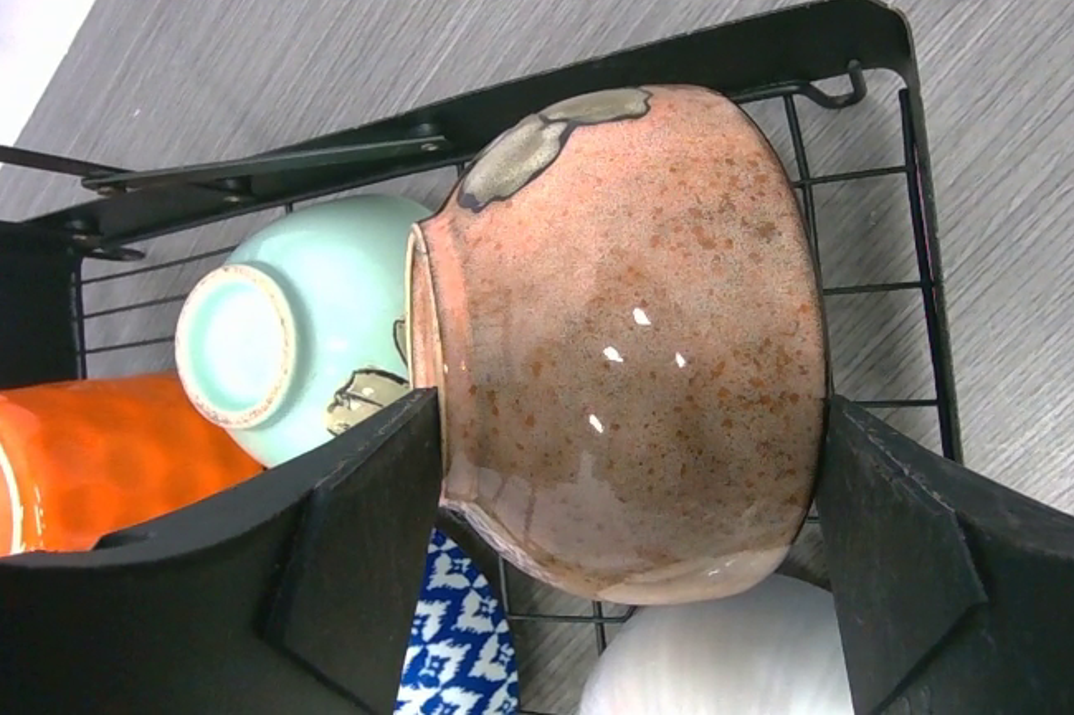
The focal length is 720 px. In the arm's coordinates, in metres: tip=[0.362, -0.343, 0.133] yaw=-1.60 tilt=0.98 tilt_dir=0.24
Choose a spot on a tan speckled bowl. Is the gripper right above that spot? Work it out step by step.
Tan speckled bowl: at (615, 309)
Spot straight below the gripper: (622, 408)
Error right in the image: about 0.008 m
Error up in the image: about 0.018 m
Image right, in the arm's axes = (cos(yaw), sin(yaw)) = (cos(-1.60), sin(-1.60)) = (-0.029, -1.000)
Image up, in the arm's axes = (-sin(yaw), cos(yaw)) = (1.000, -0.029)
Move = error right * image right + error up * image up = 0.008 * (-0.029, -1.000) + 0.018 * (1.000, -0.029) = (0.018, -0.009) m
New position = tip + move = (0.362, -0.343) + (0.018, -0.009) = (0.380, -0.352) m
Distance to move = sqrt(0.018^2 + (-0.009)^2) = 0.02012 m
Lined up (within 0.02 m)? 0.02012 >= 0.02, so no
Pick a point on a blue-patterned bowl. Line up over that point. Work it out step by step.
Blue-patterned bowl: at (460, 661)
Spot straight below the gripper: (622, 408)
Error right in the image: about -0.090 m
Error up in the image: about -0.093 m
Image right, in the arm's axes = (cos(yaw), sin(yaw)) = (cos(-1.60), sin(-1.60)) = (-0.029, -1.000)
Image up, in the arm's axes = (-sin(yaw), cos(yaw)) = (1.000, -0.029)
Move = error right * image right + error up * image up = -0.090 * (-0.029, -1.000) + (-0.093) * (1.000, -0.029) = (-0.090, 0.093) m
New position = tip + move = (0.362, -0.343) + (-0.090, 0.093) = (0.272, -0.250) m
Distance to move = sqrt((-0.090)^2 + 0.093^2) = 0.129 m
Already lined up (within 0.02 m)? 0.129 >= 0.02, so no
